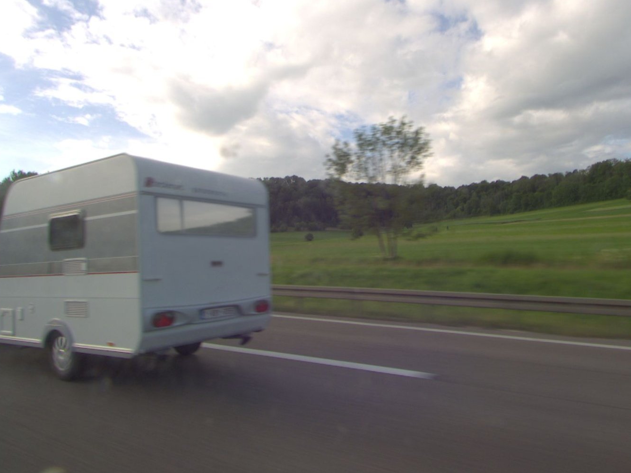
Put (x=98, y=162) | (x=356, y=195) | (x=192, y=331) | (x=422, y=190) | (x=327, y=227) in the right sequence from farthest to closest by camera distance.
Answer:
(x=356, y=195)
(x=422, y=190)
(x=327, y=227)
(x=98, y=162)
(x=192, y=331)

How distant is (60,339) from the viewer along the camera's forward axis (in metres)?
5.70

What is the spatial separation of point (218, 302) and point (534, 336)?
7151mm

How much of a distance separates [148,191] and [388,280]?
1475 centimetres

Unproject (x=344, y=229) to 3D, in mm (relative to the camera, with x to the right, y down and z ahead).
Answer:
(1975, -428, 30584)

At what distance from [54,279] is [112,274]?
46.6 inches

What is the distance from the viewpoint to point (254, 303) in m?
4.68

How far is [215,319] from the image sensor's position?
4.24 metres

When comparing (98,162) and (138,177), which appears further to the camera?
(98,162)

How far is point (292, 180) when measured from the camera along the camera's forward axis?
213 inches

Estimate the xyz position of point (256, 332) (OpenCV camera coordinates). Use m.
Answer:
(-0.57, 0.91, 4.58)

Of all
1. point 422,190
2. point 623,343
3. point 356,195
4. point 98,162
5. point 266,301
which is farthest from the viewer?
point 356,195

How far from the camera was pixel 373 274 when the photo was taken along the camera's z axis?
63.8ft

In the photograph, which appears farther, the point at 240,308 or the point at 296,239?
the point at 296,239

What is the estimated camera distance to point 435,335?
29.6 feet

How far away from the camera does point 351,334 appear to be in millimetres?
9092

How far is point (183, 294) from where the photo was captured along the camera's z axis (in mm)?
4441

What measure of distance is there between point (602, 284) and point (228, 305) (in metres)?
14.4

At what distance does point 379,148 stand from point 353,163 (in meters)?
1.94

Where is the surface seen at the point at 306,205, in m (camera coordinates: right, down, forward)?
(-0.10, -0.36, 5.58)

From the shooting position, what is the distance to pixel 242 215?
181 inches

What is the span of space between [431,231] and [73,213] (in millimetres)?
27604
